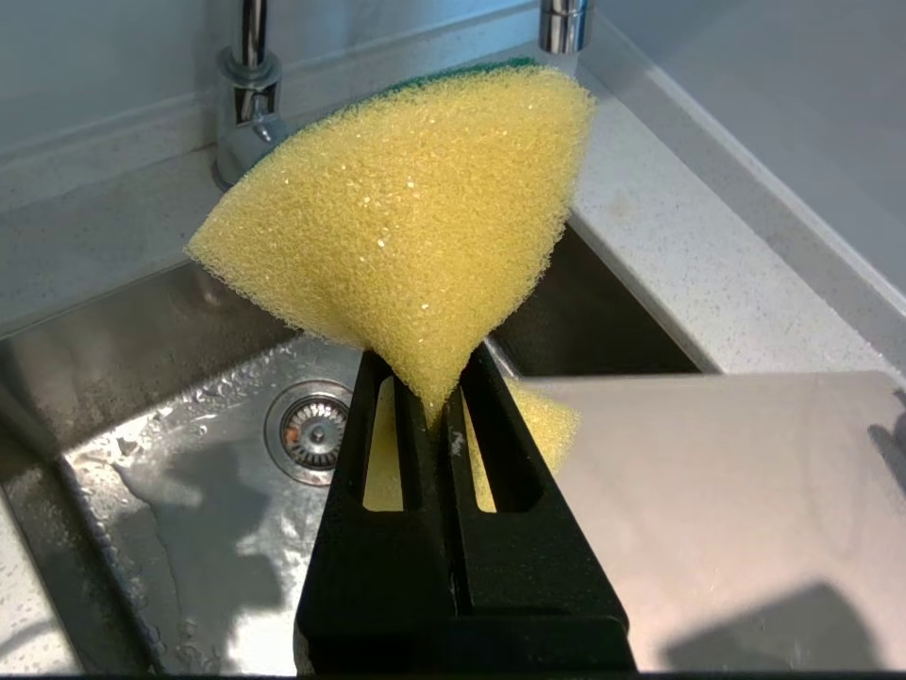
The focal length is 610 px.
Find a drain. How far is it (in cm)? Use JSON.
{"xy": [307, 416], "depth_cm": 58.2}
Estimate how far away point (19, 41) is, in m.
0.369
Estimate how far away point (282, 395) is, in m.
0.590
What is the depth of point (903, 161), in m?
0.436
